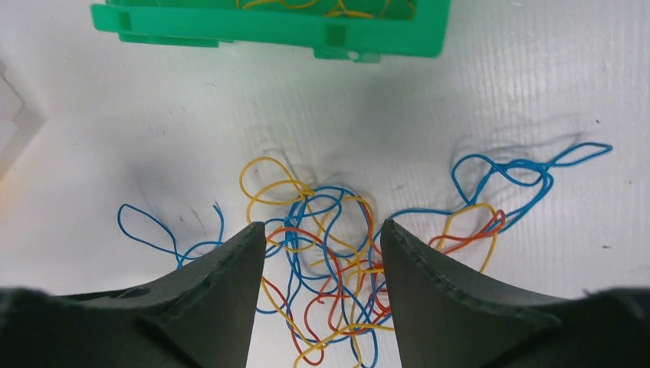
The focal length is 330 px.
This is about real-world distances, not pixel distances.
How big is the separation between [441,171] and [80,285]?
381 mm

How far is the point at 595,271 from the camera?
0.630ft

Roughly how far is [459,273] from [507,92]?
0.131 meters

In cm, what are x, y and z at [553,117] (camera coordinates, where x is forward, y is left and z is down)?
(17.3, -12.0, -3.6)

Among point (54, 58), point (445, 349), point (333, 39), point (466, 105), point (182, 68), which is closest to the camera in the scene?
point (445, 349)

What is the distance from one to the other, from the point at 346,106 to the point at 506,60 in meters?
0.088

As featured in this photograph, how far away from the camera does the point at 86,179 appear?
0.291 metres

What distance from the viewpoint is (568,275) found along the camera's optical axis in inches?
7.77

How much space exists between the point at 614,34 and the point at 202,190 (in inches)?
10.40

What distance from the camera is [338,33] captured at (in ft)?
0.370

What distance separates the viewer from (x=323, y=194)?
0.746 feet

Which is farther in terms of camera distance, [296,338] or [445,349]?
[296,338]

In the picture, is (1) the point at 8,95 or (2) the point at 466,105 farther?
(1) the point at 8,95

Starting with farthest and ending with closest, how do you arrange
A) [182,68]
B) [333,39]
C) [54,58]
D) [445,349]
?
[54,58], [182,68], [333,39], [445,349]

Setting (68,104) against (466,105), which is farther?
(68,104)

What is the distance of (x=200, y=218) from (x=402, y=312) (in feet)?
0.675

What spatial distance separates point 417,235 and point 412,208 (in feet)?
0.063

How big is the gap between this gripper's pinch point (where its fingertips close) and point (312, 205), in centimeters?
8.4

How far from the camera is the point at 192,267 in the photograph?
9.1 cm

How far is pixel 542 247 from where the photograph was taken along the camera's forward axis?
0.196m

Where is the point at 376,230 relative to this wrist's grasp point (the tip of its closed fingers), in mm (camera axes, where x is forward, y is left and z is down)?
(76, -36, 12)

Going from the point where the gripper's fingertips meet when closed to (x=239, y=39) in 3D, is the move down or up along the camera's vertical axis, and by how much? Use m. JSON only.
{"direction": "up", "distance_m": 0.074}

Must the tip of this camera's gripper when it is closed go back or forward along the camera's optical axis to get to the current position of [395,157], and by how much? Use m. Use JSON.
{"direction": "forward", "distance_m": 0.055}

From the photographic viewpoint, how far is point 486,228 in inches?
7.93

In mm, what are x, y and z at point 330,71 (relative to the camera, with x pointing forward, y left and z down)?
(198, -3, -69)

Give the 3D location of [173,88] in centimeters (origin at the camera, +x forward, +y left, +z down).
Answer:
(23.5, 10.8, -7.0)

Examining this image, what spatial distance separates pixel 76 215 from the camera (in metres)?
0.312
